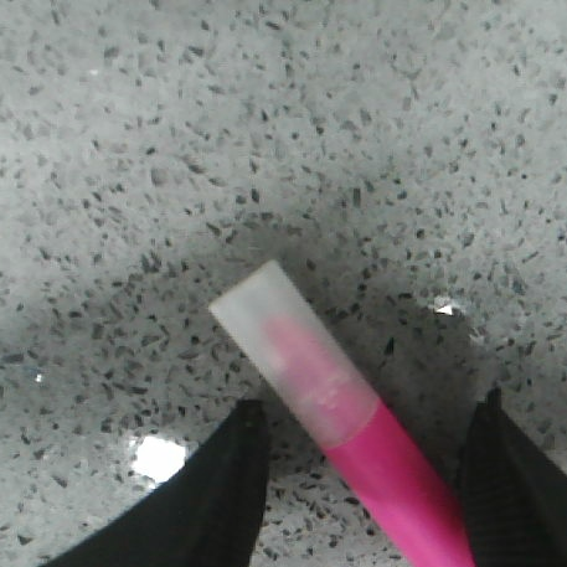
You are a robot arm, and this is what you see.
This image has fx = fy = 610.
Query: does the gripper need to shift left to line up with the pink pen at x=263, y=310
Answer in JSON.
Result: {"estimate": true}
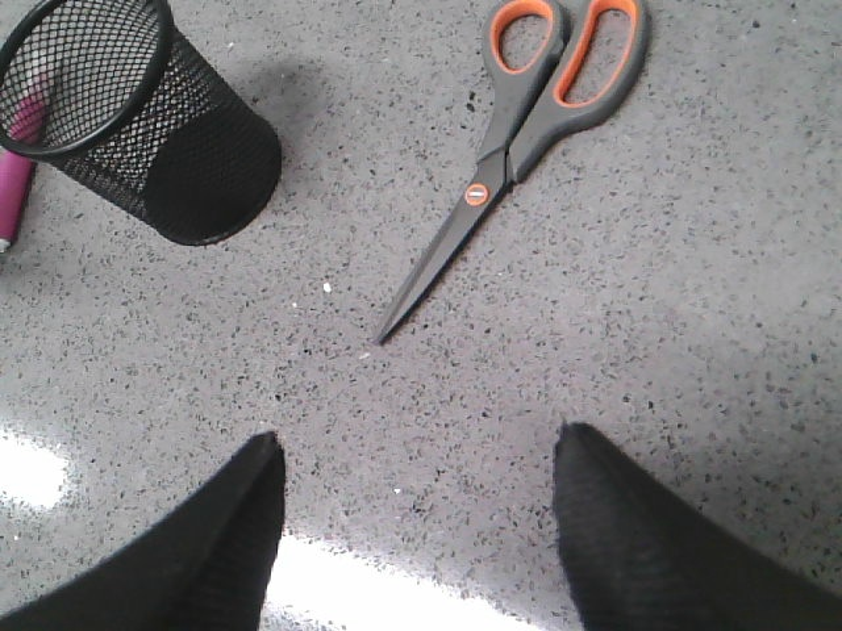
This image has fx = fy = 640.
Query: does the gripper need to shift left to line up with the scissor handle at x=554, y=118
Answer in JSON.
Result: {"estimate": false}
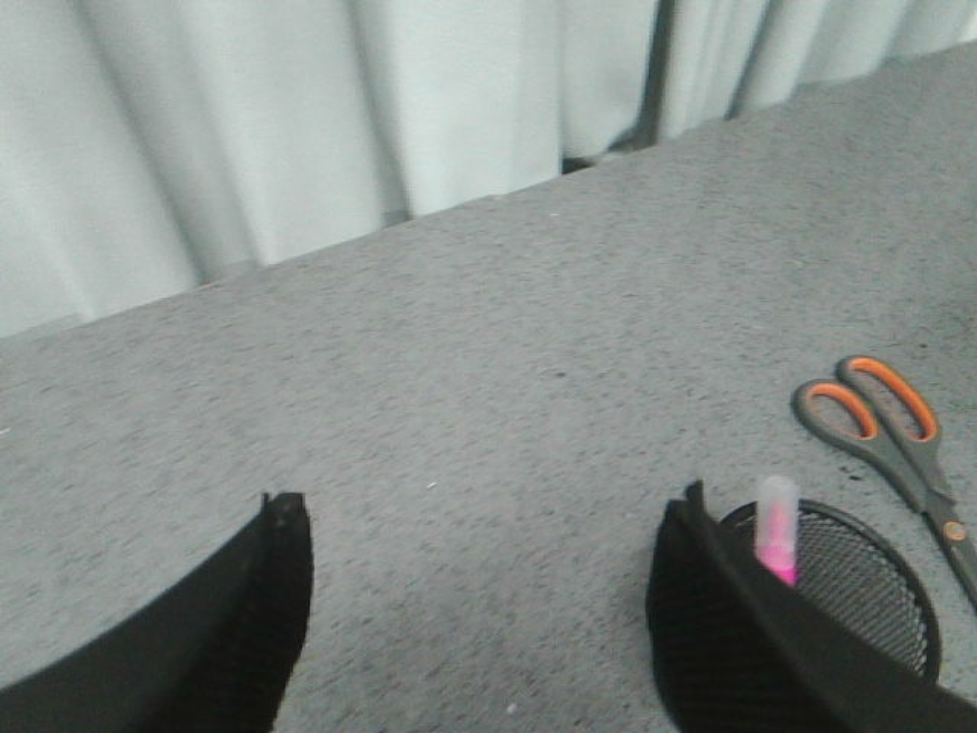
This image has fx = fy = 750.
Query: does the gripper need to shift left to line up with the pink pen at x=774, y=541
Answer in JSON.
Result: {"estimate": false}
